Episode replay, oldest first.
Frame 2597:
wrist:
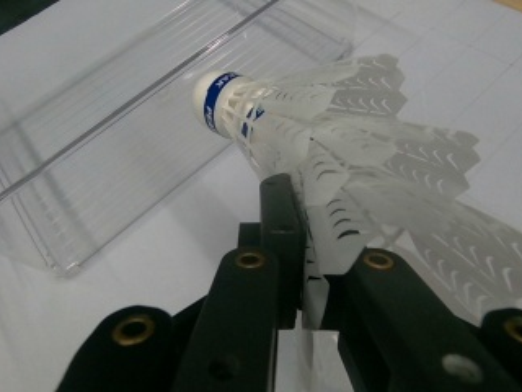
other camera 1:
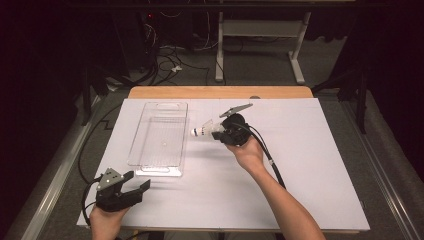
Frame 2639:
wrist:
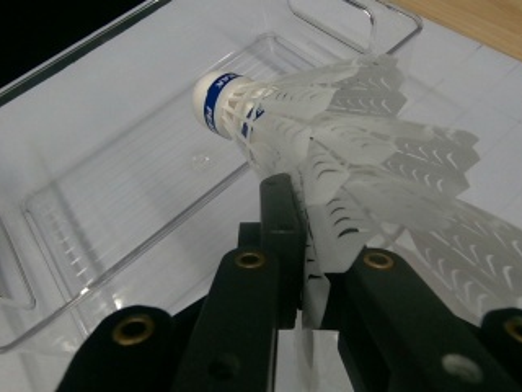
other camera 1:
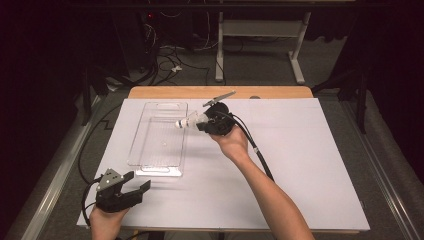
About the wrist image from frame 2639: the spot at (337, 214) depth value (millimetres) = 89
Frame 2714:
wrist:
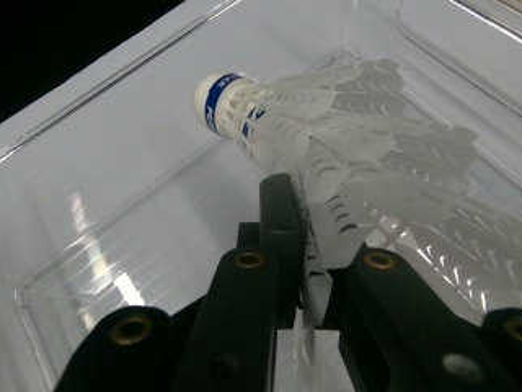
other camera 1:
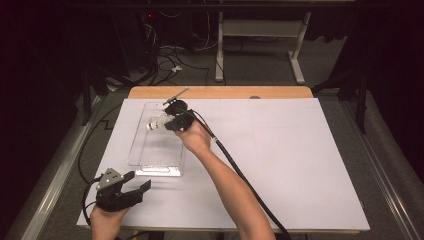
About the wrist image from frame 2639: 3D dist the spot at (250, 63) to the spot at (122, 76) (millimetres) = 122
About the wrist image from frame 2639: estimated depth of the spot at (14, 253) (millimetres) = 253
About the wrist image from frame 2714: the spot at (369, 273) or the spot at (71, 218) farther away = spot at (71, 218)
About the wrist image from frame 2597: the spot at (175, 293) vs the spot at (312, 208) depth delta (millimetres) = 101
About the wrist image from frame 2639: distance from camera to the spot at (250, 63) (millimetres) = 310
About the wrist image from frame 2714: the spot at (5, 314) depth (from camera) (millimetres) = 201
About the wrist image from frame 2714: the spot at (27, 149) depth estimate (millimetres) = 249
